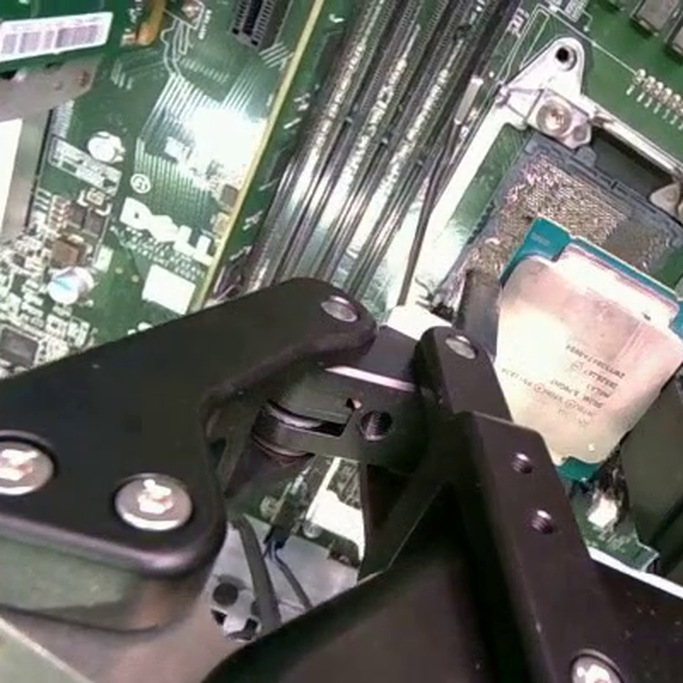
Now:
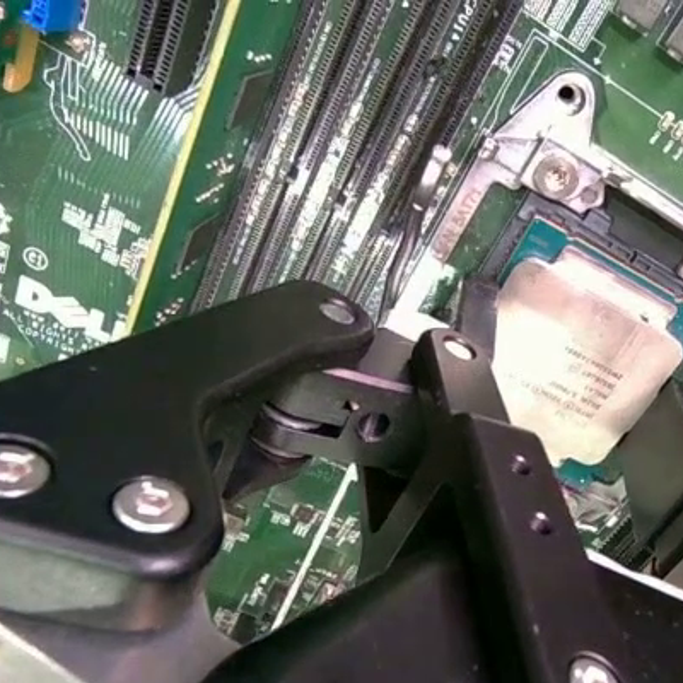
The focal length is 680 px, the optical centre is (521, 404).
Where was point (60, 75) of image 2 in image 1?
[173, 35]
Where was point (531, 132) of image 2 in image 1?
[535, 84]
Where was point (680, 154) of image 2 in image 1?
[650, 103]
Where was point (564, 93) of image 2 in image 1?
[561, 53]
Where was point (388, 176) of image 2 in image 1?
[424, 118]
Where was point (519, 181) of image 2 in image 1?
[526, 122]
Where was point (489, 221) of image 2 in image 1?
[501, 155]
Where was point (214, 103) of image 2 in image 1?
[306, 53]
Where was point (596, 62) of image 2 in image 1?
[585, 29]
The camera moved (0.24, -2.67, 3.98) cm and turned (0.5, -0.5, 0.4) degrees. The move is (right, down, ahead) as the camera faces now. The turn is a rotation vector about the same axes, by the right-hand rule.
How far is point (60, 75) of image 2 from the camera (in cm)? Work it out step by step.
Match in image 1: (173, 35)
Lens distortion: too large to triangulate
Depth by eye ≈ 12.7 cm
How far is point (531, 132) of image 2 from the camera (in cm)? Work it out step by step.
Match in image 1: (535, 84)
Lens distortion: small
With the camera's turn undone = (535, 84) rotated by (-0.5, 0.5, -0.4) degrees = (539, 91)
Parallax in y = 91 - 132 = -41 px
Pixels from centre = 91 - 404 = -313 px
Depth = (focal length · move down - pixels from centre · move ahead) / parallax = (680 · (-2.67) - (-313) · 3.98) / (-41) = (-1815.6 - (-1245.74)) / (-41) = -569.86 / (-41) = 13.9 cm
